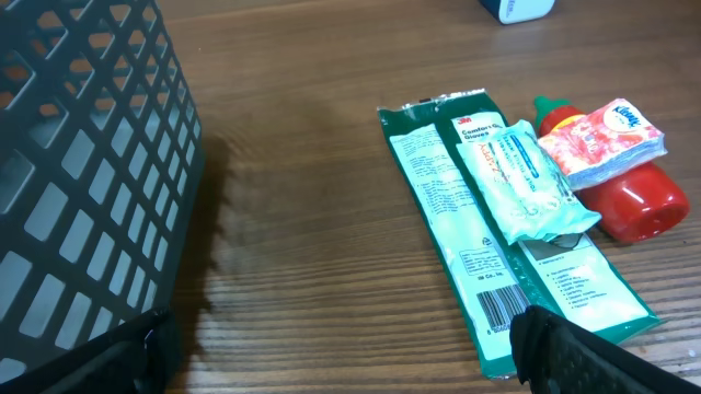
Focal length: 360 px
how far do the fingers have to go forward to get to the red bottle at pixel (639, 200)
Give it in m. 0.174 m.
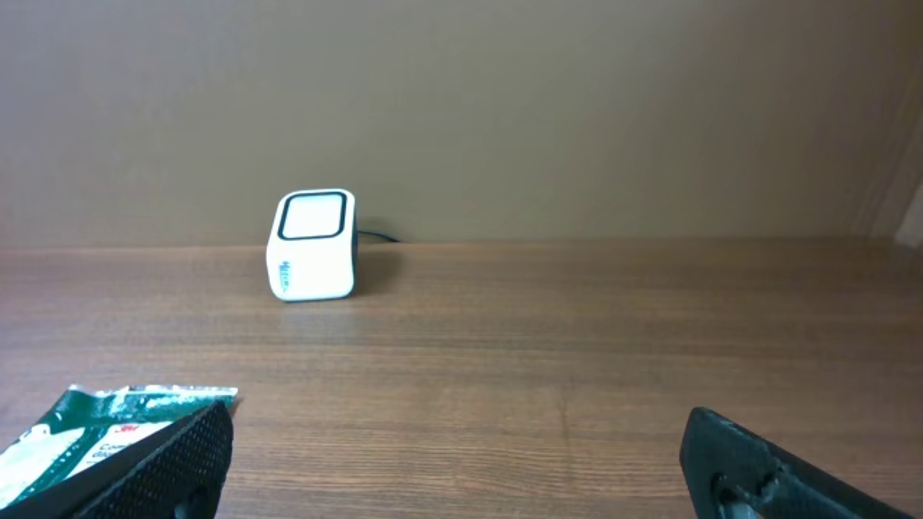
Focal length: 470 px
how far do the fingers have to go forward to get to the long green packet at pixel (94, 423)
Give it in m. 0.192 m.
